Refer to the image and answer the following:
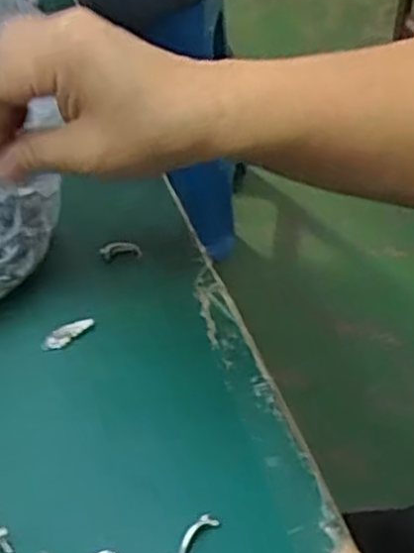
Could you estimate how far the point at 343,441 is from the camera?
46.34 inches

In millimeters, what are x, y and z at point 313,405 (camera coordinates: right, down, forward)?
(184, 224, 1220)

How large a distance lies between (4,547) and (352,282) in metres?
1.15

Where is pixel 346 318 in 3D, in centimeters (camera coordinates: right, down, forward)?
(26.6, 8.4, 137.9)

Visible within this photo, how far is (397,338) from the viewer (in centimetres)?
131.1

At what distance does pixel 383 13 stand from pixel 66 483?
84.94 inches

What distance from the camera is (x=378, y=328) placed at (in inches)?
52.85

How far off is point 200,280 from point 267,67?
0.12m

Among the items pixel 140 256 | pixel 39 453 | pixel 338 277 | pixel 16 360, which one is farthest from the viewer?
pixel 338 277

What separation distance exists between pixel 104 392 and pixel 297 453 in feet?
0.34

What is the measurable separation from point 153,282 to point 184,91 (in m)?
0.12

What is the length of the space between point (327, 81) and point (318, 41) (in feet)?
6.27

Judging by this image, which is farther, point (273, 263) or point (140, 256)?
point (273, 263)

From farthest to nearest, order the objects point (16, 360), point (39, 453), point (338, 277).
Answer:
point (338, 277), point (16, 360), point (39, 453)

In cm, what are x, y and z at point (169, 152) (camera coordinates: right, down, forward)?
(-1.7, -5.5, 34.0)

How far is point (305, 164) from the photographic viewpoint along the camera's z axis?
366 millimetres

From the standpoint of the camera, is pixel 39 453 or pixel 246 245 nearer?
pixel 39 453

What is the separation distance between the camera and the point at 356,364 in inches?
50.23

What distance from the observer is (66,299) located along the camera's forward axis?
0.40 meters

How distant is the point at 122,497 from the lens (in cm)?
31.2

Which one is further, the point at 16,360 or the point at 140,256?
the point at 140,256

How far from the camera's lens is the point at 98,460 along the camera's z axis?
0.33 m

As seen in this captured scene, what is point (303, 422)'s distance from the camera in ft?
3.92
